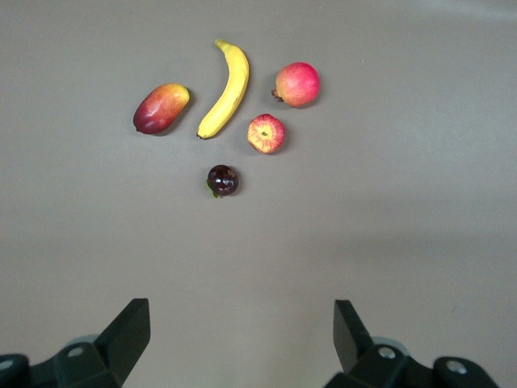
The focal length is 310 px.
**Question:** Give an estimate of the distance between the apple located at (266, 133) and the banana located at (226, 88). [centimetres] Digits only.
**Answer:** 11.8

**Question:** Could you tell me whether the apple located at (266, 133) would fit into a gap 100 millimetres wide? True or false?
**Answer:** true

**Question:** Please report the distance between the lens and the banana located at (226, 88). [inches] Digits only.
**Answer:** 23.0

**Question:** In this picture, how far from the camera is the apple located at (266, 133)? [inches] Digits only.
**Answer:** 22.1

